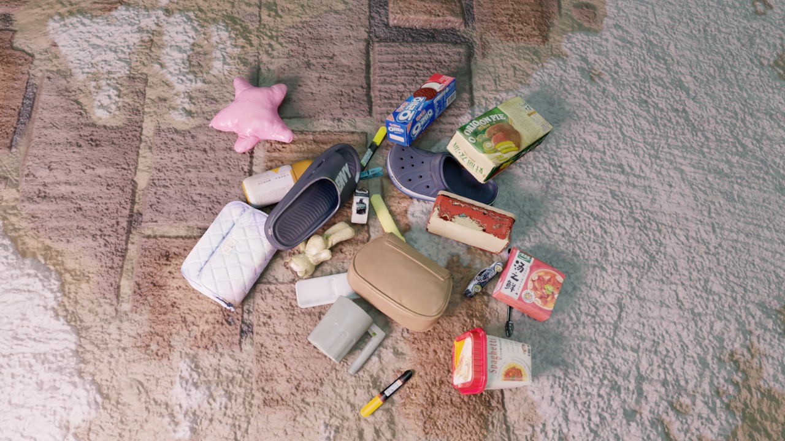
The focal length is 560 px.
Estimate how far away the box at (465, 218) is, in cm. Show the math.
Opposite edges: (431, 211), (510, 237)
Physical size across the line of sight ≈ 17.2 cm
Apparent size = √((510 - 431)² + (237 - 211)²) = 83 px
Distance from the camera = focal length · physical size / apparent size = 560 · 17.2 / 83 = 116.0 cm
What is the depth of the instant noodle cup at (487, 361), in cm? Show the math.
Opposite edges: (451, 361), (531, 361)
Physical size across the line of sight ≈ 14.9 cm
Apparent size = 531 - 451 = 80 px
Distance from the camera = focal length · physical size / apparent size = 560 · 14.9 / 80 = 104.3 cm
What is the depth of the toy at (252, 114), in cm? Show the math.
Opposite edges: (209, 124), (286, 124)
Physical size across the line of sight ≈ 16.6 cm
Apparent size = 286 - 209 = 77 px
Distance from the camera = focal length · physical size / apparent size = 560 · 16.6 / 77 = 120.7 cm
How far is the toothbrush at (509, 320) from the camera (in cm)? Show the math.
Opposite edges: (509, 247), (509, 337)
Physical size across the line of sight ≈ 18.3 cm
Apparent size = 337 - 247 = 90 px
Distance from the camera = focal length · physical size / apparent size = 560 · 18.3 / 90 = 113.9 cm
